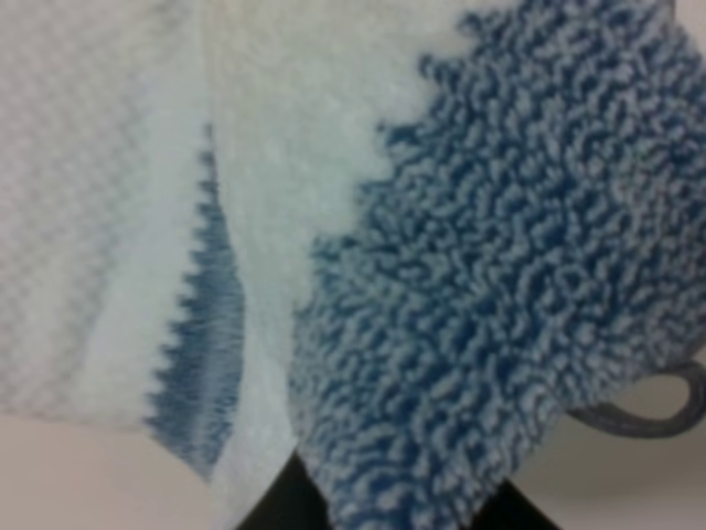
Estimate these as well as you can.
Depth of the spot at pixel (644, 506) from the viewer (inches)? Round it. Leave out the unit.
11
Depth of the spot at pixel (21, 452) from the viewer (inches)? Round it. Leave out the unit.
11
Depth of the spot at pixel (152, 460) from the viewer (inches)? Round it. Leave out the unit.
11
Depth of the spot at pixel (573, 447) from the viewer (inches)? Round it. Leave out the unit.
10
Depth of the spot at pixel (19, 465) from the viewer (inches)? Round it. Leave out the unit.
11
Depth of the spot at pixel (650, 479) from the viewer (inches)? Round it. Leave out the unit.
11
